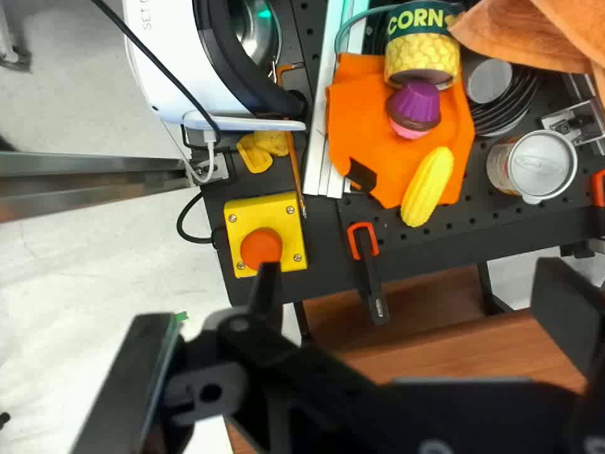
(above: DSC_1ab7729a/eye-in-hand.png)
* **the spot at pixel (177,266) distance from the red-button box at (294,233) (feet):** 3
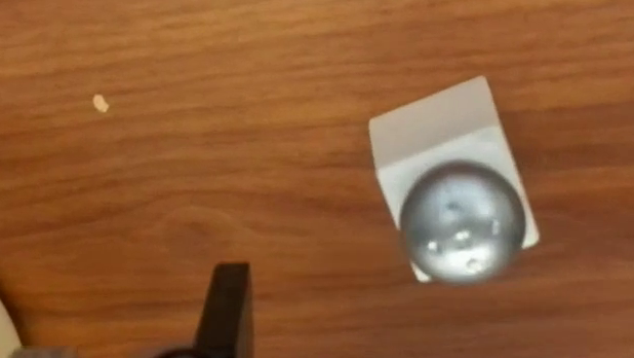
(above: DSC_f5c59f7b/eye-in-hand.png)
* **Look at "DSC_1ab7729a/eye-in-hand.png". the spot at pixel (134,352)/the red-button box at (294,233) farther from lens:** red-button box at (294,233)
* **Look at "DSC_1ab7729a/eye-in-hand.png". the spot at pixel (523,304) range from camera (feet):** 4
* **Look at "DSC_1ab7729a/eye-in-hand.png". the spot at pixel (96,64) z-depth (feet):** 4
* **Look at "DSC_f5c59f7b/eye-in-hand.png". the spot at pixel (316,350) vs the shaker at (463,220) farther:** spot at pixel (316,350)
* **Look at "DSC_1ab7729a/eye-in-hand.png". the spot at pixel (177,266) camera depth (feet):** 5
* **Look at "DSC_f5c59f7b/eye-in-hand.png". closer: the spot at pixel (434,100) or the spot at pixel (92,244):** spot at pixel (434,100)
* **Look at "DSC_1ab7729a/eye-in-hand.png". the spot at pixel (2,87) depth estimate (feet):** 4
